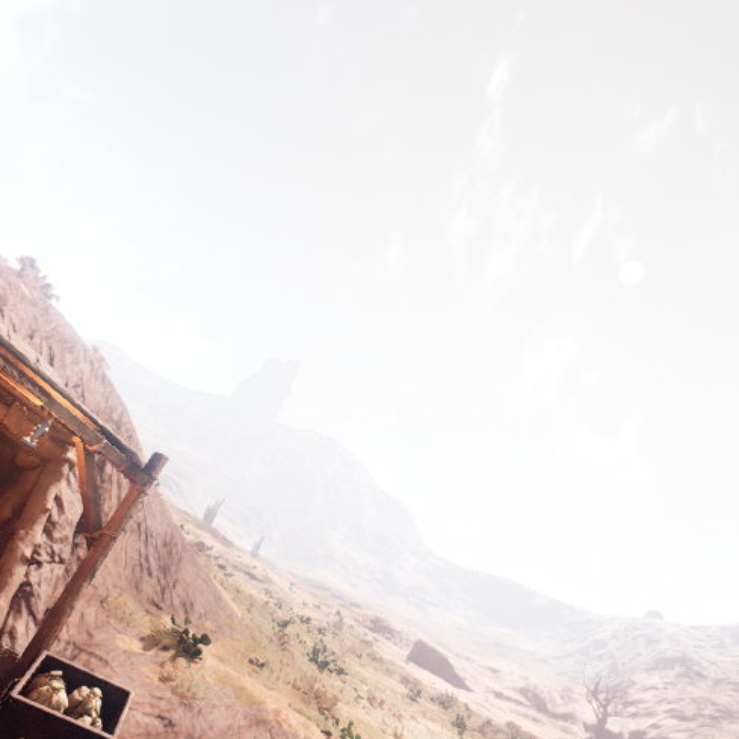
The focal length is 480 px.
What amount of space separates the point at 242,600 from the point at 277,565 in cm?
6045

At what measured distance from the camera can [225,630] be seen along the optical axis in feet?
41.0

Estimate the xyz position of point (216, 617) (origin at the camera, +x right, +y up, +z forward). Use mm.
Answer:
(-4178, -6845, 12751)

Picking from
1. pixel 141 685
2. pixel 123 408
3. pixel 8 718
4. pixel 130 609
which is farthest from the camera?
pixel 123 408

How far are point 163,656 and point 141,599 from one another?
2.03m

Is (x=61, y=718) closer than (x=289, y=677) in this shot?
Yes

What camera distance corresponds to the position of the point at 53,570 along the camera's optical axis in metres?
8.87

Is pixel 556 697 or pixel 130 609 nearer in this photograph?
pixel 130 609

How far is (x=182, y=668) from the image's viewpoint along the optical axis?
352 inches

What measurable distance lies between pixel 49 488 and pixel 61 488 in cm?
50

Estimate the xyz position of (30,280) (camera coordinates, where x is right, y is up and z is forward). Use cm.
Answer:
(-905, 229, 1328)

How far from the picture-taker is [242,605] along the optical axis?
16.8 m

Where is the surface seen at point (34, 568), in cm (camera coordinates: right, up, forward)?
(-597, -359, 840)

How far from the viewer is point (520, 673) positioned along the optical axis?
6149 cm

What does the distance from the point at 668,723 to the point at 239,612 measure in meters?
55.2

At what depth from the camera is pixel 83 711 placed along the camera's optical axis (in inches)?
261

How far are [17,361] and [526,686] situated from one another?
218 ft

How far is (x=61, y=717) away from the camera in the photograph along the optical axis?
20.1ft

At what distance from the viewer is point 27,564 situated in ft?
27.2

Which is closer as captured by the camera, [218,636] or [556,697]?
[218,636]

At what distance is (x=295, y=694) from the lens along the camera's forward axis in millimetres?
11710

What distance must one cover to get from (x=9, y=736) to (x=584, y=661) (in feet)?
285

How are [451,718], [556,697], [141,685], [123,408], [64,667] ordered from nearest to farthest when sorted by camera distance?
[64,667], [141,685], [123,408], [451,718], [556,697]
